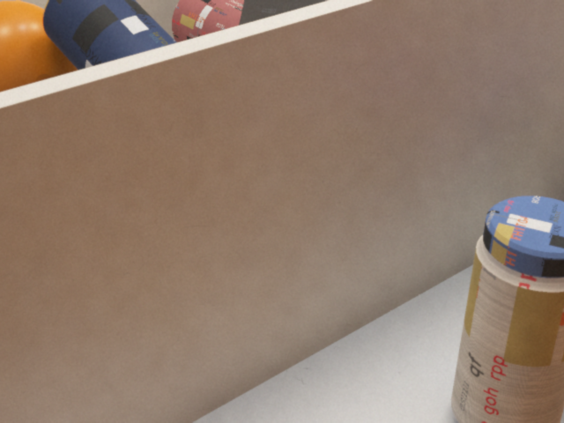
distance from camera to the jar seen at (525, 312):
48cm
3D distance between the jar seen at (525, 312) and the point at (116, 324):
20cm
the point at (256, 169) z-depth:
49cm
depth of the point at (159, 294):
48cm
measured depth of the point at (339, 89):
50cm
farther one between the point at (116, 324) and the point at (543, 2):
the point at (543, 2)
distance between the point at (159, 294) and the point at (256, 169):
8cm
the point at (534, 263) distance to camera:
46cm
